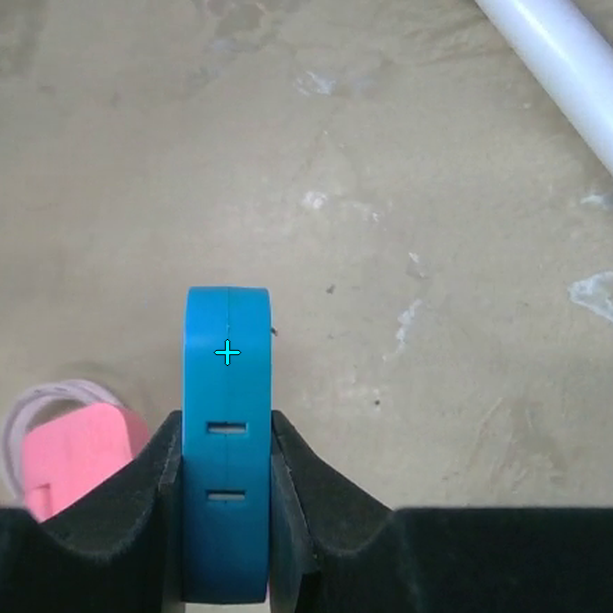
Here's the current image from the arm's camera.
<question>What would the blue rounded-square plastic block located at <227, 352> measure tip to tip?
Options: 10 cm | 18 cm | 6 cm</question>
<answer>6 cm</answer>
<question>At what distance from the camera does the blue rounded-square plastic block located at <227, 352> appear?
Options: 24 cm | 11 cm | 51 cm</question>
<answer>11 cm</answer>
